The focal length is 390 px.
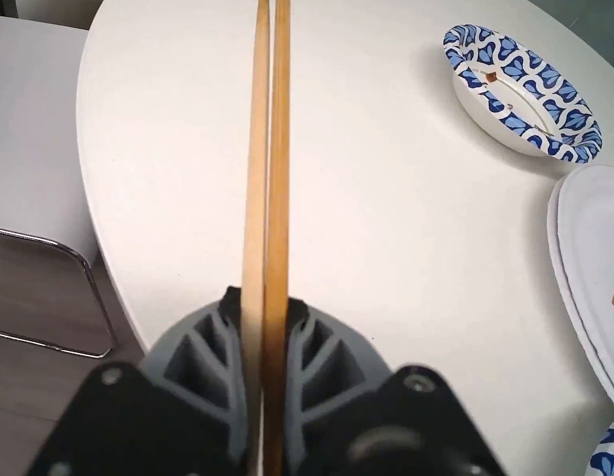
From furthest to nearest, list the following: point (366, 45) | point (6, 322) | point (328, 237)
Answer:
1. point (6, 322)
2. point (366, 45)
3. point (328, 237)

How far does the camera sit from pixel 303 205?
24.0cm

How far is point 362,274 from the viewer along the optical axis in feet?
0.751

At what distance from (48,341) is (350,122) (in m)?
0.844

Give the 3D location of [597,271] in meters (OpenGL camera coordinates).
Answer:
(0.226, -0.029, -0.290)

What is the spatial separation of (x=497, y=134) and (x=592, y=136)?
110mm

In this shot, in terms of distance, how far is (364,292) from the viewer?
22.3 cm

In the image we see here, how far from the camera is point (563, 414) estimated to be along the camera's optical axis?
228mm

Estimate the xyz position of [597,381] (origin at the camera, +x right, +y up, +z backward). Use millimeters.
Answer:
(199, -100, -251)

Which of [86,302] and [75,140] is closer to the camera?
[75,140]

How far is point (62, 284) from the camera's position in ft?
2.772

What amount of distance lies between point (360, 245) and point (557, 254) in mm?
146

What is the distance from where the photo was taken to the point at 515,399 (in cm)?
22.2

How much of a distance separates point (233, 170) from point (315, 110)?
3.71 inches

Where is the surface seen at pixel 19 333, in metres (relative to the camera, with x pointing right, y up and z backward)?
(-0.632, -0.224, -0.765)

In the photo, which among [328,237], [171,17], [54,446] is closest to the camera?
[54,446]

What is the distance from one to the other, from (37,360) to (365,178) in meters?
0.858

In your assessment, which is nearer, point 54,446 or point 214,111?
point 54,446

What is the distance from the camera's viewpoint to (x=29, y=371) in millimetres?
747

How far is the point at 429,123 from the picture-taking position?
32.9 cm

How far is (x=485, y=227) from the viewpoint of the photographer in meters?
0.286

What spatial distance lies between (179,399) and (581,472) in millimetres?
260

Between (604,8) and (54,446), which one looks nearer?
(54,446)
